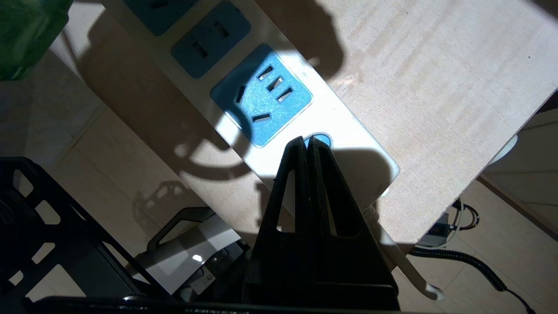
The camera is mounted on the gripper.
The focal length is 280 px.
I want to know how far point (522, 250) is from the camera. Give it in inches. Approx. 30.9 inches.
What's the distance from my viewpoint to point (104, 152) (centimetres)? Approx. 103.8 centimetres.
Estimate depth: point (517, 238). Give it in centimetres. Approx. 79.4 centimetres.
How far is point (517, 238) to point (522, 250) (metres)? Approx. 0.032 metres.
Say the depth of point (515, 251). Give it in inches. Approx. 31.3 inches.
